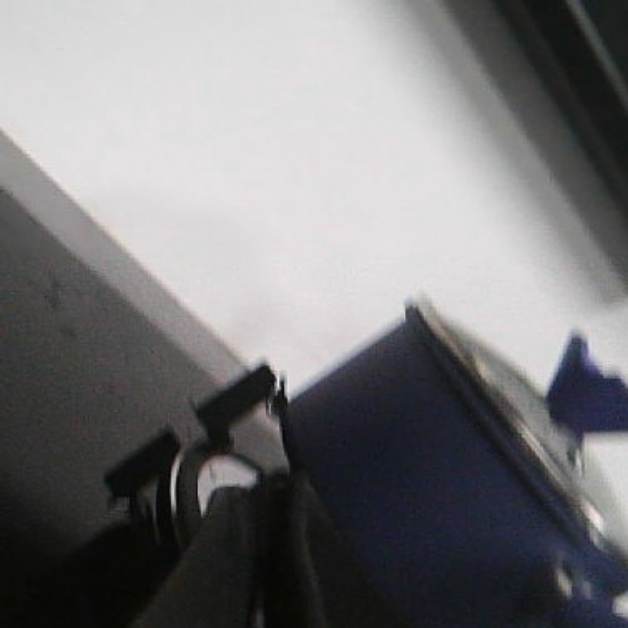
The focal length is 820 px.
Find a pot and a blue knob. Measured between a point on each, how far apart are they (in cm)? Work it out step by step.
Pot: at (432, 494), depth ~ 31.6 cm
Blue knob: at (600, 399), depth ~ 35.9 cm
Difference across the image ~ 8.8 cm
Depth difference = 35.9 - 31.6 = 4.3 cm
Distance = sqrt(difference across the image**2 + depth difference**2) = sqrt(8.8**2 + 4.3**2) = 9.8 cm
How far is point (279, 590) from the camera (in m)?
0.09
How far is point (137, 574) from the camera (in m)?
0.33
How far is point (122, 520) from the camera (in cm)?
34.6
